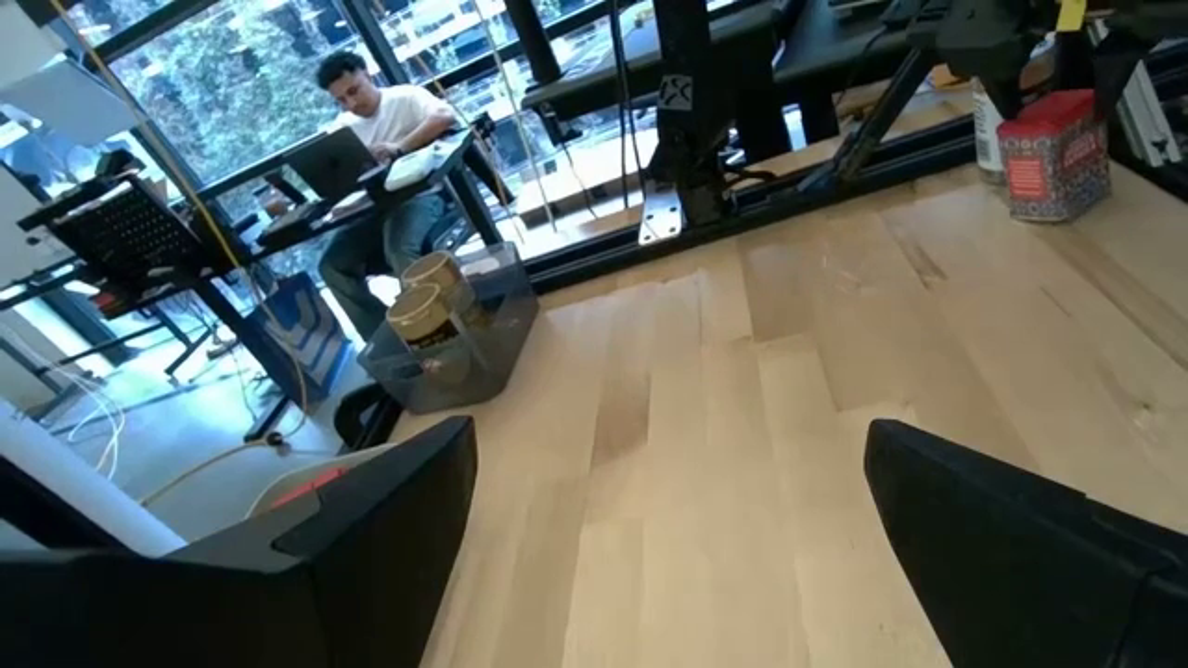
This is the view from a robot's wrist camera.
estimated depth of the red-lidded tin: 44.1 centimeters
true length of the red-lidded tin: 10.1 centimeters
